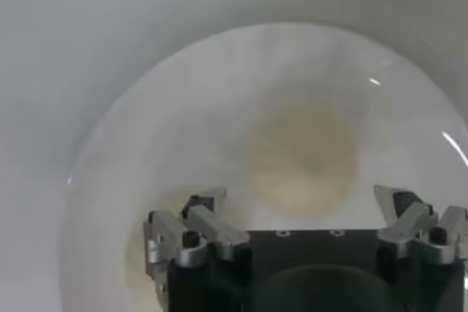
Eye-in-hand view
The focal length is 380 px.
the bun grip opening: 80mm
the bun depth: 281mm
